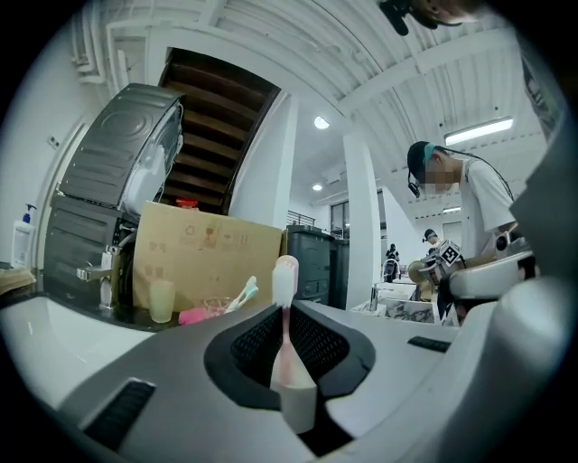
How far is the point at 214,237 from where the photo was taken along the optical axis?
411mm

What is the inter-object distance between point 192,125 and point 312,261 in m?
1.968

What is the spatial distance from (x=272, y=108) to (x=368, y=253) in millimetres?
2060

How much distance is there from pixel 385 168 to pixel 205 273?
290.6cm

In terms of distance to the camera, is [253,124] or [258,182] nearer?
[258,182]

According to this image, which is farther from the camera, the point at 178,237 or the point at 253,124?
the point at 253,124

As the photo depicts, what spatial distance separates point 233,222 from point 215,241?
9.0cm

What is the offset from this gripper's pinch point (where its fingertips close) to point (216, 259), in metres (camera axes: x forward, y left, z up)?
(0.302, 0.248, -0.036)

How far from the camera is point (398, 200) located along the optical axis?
2.970m

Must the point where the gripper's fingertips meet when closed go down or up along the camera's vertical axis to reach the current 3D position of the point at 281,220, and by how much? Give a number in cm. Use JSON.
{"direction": "up", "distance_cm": 12.4}

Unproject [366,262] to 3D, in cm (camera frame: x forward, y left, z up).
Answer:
(108.6, -67.0, -26.9)

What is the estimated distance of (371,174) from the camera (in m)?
1.279

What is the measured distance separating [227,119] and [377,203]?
1.930m

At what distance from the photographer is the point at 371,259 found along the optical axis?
3.451 ft

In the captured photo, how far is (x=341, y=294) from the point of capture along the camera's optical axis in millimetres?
1398

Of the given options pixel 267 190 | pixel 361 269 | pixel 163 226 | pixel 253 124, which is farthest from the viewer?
pixel 253 124

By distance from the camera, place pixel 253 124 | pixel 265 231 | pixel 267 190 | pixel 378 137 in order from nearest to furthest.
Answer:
pixel 265 231
pixel 267 190
pixel 253 124
pixel 378 137

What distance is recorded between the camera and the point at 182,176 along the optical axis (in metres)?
1.545

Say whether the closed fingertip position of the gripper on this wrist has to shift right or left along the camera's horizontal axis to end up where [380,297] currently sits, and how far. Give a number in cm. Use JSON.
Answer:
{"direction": "right", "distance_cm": 67.2}

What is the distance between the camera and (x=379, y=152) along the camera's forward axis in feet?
6.044

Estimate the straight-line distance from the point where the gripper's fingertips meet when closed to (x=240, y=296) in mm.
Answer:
206

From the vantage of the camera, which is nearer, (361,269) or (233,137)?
(361,269)

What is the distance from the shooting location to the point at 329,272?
4.004 ft

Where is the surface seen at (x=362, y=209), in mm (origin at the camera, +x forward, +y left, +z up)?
(1197, -694, 216)

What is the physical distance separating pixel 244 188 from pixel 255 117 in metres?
0.874

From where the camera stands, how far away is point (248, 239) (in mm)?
483

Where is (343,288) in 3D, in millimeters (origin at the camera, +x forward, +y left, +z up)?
(1411, -608, -642)
